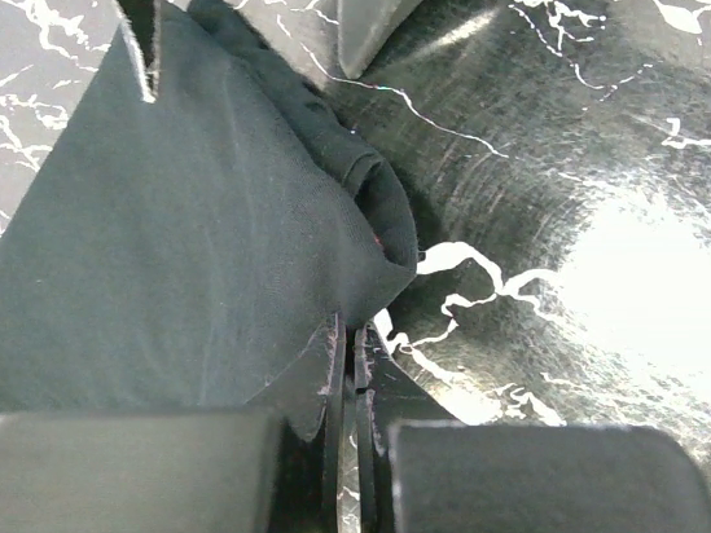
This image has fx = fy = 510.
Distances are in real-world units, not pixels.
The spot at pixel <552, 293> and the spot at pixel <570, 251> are 1.9 centimetres apart.
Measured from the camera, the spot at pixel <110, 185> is 24.6 centimetres away.
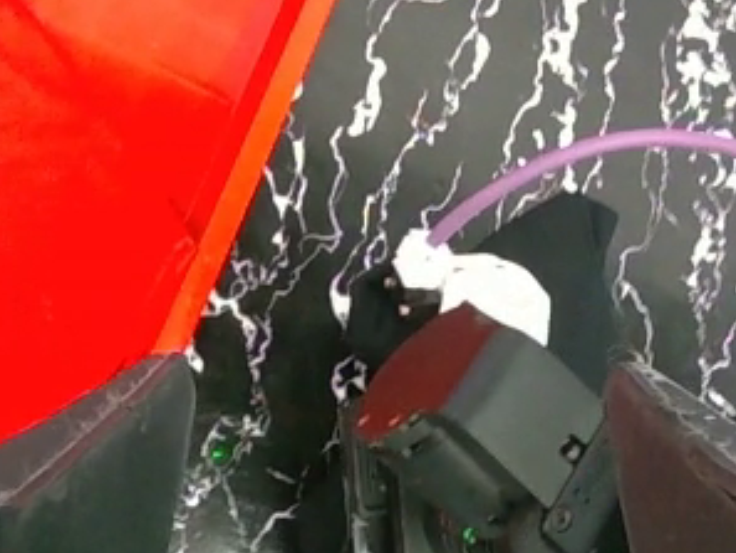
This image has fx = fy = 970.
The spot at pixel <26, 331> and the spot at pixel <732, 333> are 42.2 centimetres apart.
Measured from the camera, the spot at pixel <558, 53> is 61.7 centimetres away.
